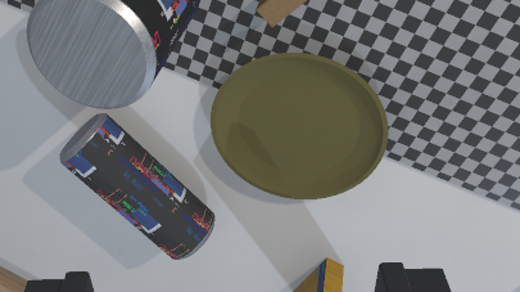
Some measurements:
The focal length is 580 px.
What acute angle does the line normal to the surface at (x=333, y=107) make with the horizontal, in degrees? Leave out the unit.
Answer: 90
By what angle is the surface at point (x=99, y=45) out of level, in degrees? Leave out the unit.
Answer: 0
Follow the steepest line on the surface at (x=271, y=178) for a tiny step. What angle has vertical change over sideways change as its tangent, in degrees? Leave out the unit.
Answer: 23
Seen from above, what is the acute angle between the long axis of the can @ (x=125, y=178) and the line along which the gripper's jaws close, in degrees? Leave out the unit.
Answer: 49
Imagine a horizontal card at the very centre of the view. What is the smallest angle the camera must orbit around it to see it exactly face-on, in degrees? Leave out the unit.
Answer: 38
